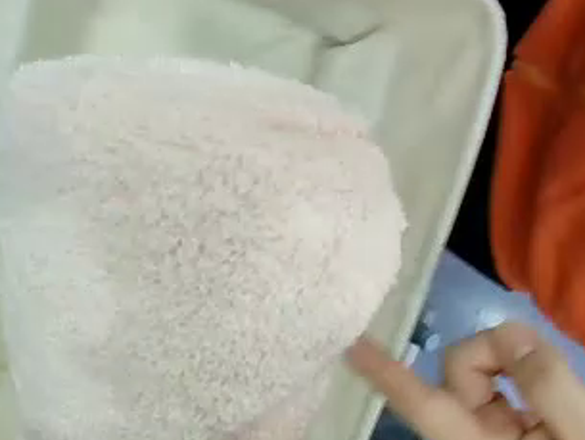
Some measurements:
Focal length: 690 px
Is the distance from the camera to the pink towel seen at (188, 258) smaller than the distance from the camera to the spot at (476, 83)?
Yes

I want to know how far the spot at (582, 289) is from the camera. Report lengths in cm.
The camera is separated from the spot at (582, 289) by 55.7 cm.

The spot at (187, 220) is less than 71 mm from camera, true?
No

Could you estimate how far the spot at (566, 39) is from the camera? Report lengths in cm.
The spot at (566, 39) sits 58.3 cm from the camera.

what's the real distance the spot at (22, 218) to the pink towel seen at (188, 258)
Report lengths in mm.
The segment joining the spot at (22, 218) and the pink towel seen at (188, 258) has a length of 26 mm.

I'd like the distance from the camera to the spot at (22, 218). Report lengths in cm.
In this image, the depth of the spot at (22, 218) is roughly 9.5 cm.

